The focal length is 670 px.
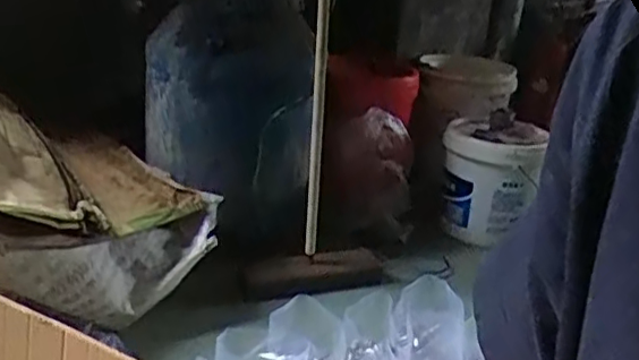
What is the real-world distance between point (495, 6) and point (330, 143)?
1.153 metres

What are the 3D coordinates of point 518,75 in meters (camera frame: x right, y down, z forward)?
(0.599, -0.316, 2.023)

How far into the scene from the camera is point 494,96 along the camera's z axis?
1929 millimetres

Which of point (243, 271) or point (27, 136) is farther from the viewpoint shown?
point (243, 271)

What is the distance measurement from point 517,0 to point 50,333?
2.077m

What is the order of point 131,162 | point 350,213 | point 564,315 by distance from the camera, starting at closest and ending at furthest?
point 564,315
point 131,162
point 350,213

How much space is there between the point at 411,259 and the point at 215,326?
507 millimetres

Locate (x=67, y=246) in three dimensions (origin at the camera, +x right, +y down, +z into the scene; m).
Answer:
(-0.412, 0.108, 1.099)

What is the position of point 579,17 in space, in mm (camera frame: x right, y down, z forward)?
(907, -567, 2343)

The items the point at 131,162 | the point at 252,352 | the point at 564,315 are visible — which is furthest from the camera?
the point at 131,162

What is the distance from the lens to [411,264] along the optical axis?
5.132ft

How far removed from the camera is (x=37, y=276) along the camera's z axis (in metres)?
1.060

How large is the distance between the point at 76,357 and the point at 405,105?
3.958 ft

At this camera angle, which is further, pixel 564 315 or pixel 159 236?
pixel 159 236

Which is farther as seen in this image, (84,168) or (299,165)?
(299,165)

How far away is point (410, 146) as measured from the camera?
5.578 ft

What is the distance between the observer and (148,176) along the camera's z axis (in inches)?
54.48

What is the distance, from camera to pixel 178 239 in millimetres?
1246

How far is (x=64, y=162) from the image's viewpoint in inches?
50.85

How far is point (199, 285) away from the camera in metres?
1.301

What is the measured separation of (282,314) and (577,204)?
73.2 centimetres

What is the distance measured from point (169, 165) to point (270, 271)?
311mm

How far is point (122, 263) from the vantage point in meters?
1.169
